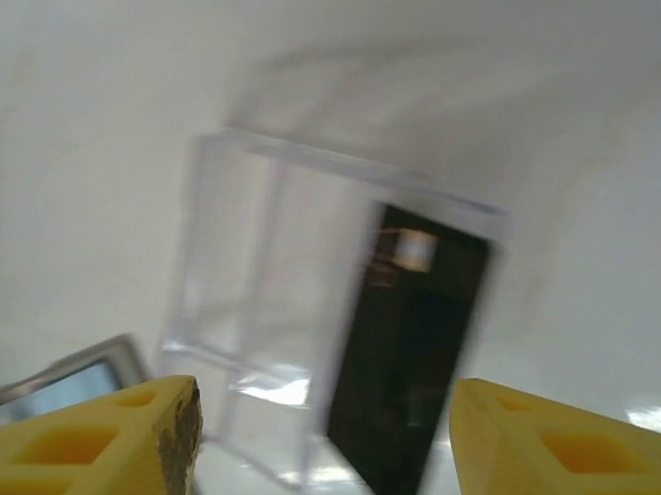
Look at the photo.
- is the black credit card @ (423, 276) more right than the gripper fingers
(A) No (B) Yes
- (B) Yes
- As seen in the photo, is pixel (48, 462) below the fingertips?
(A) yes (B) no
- (A) yes
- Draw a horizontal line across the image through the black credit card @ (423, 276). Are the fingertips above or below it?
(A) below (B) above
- (A) below
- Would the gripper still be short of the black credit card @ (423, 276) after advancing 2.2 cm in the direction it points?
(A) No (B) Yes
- (B) Yes
